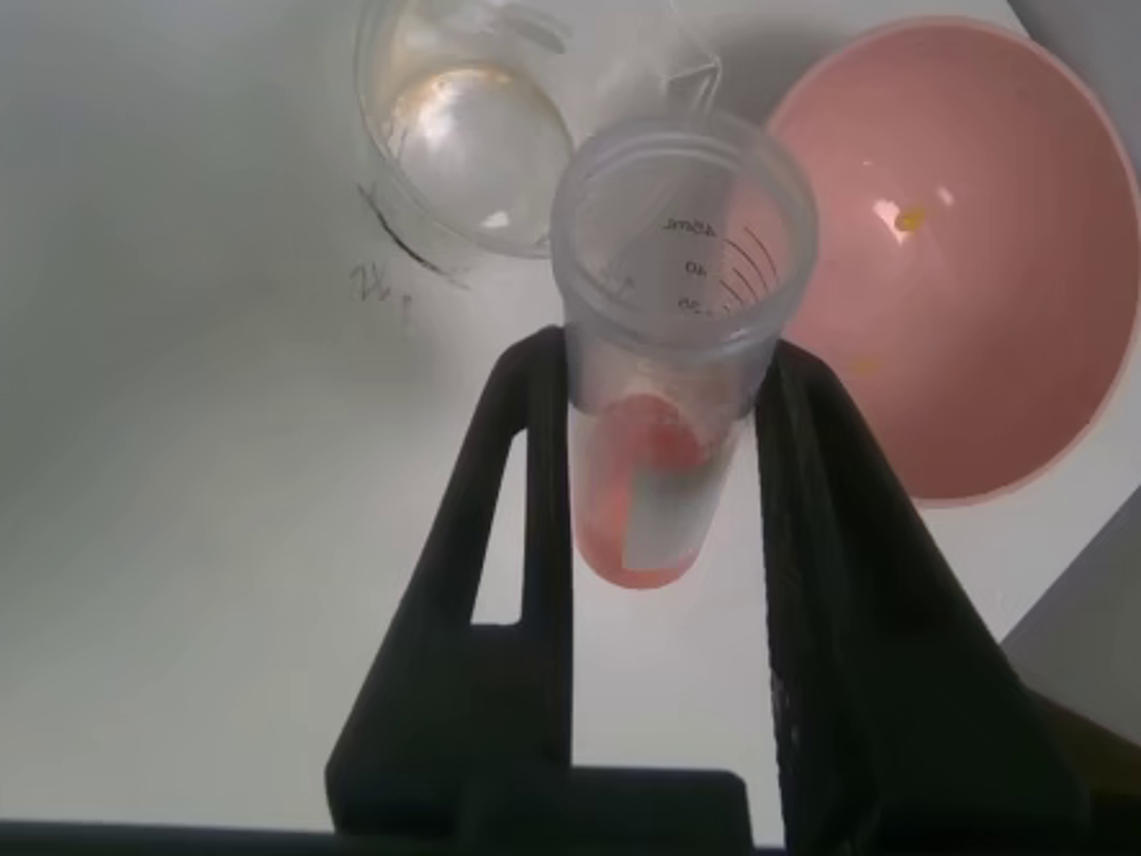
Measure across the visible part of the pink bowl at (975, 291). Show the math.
Real span ≈ 14.8 cm
Edge pixels: (945, 18), (981, 497)
Span in the image = √((981 - 945)² + (497 - 18)²) = 480 px
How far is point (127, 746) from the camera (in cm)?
26.9
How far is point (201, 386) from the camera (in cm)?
26.8
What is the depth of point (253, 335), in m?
0.271
